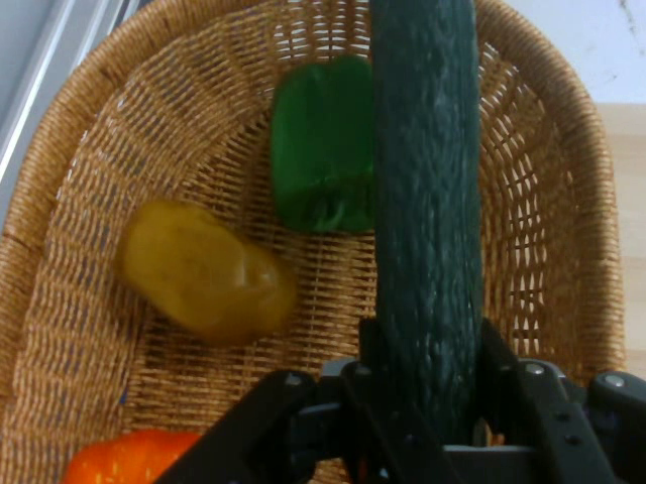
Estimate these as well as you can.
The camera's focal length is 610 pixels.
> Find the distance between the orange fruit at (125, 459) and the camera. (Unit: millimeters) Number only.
258
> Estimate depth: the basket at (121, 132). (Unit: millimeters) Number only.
320
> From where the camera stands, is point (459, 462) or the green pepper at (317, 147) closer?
point (459, 462)
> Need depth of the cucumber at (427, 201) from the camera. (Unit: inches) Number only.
5.8
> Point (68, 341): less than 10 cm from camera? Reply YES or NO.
NO
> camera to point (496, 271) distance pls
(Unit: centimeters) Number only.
30.9
